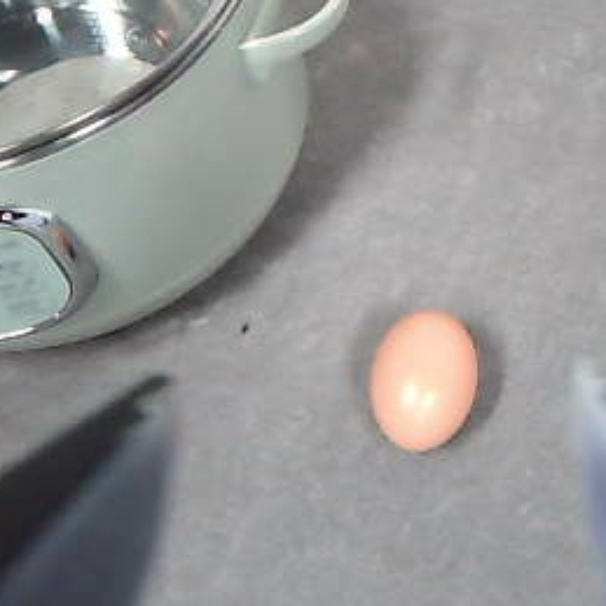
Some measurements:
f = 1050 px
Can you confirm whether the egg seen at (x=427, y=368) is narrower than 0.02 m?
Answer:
No
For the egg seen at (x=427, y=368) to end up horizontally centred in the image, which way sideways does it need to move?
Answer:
Left
